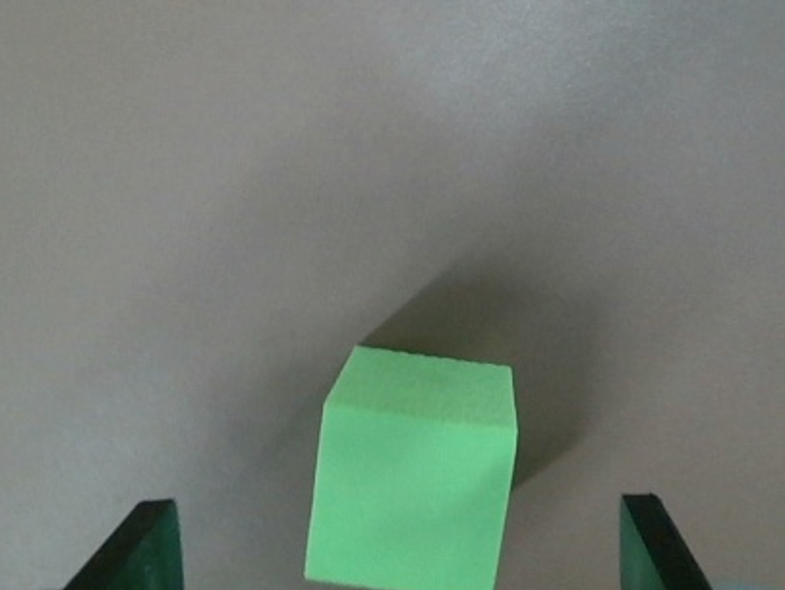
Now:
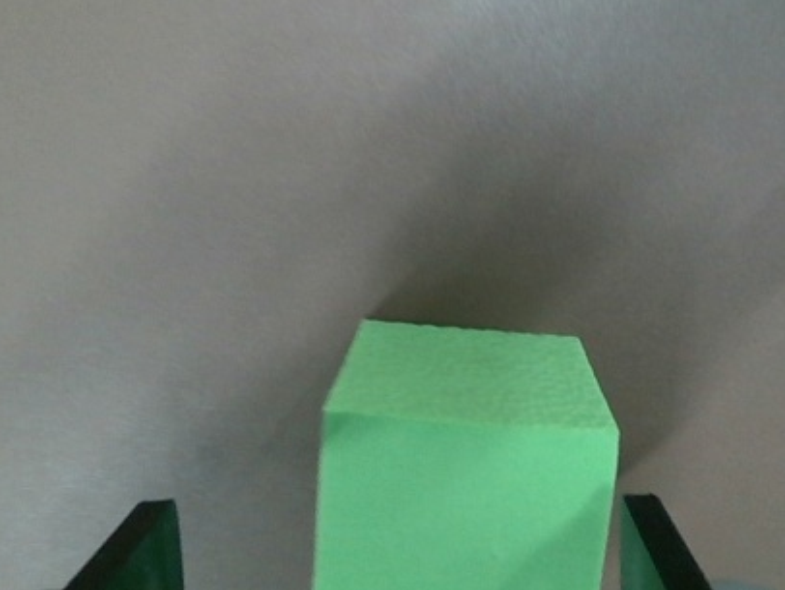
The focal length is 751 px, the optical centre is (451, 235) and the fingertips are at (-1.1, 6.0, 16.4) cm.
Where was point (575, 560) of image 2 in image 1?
[485, 516]
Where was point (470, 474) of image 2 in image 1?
[418, 454]
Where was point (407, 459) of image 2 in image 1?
[376, 442]
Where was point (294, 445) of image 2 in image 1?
[302, 432]
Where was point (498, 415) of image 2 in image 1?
[439, 416]
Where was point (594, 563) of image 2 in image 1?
[498, 520]
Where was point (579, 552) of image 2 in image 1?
[488, 511]
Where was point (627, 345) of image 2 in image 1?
[549, 373]
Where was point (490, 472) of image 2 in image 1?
[431, 454]
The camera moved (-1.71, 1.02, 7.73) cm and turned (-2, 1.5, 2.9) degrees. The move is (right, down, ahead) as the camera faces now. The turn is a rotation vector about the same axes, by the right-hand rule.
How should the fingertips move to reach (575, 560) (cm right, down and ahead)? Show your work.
Match in image 1: (485, 516)
Lens distortion: small
Corrected for the turn = (485, 516) rotated by (2, -1.5, -2.9) degrees = (478, 485)
Disparity in x = 478 - 575 = -97 px
Pixels from centre = 478 - 451 = 27 px
Depth = (focal length * move right - pixels from centre * move ahead) / disparity = (751 * (-1.71) - 27 * 7.73) / (-97) = (-1284.21 - 208.71) / (-97) = -1492.92 / (-97) = 15.4 cm
Right of the camera = (x - centre x) * depth / focal length = (575 - 451) * 15.4 / 751 = 2.5 cm
Down from the camera = (y - centre y) * depth / focal length = (560 - 235) * 15.4 / 751 = 6.7 cm
Offset = (right, down, depth) - fingertips = (2.5, 6.7, 15.4) - (-1.1, 6.0, 16.4) = (3.6, 0.7, -1.0) cm
Between the fingers? maybe
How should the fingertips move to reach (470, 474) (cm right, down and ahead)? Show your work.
Match in image 1: (418, 454)
Lens distortion: small
Corrected for the turn = (418, 454) rotated by (2, -1.5, -2.9) degrees = (409, 428)
Disparity in x = 409 - 470 = -61 px
Pixels from centre = 409 - 451 = -42 px
Depth = (focal length * move right - pixels from centre * move ahead) / disparity = (751 * (-1.71) - (-42) * 7.73) / (-61) = (-1284.21 - (-324.66)) / (-61) = -959.55 / (-61) = 15.7 cm
Right of the camera = (x - centre x) * depth / focal length = (470 - 451) * 15.7 / 751 = 0.4 cm
Down from the camera = (y - centre y) * depth / focal length = (474 - 235) * 15.7 / 751 = 5.0 cm
Offset = (right, down, depth) - fingertips = (0.4, 5.0, 15.7) - (-1.1, 6.0, 16.4) = (1.5, -1.0, -0.7) cm
Between the fingers? yes
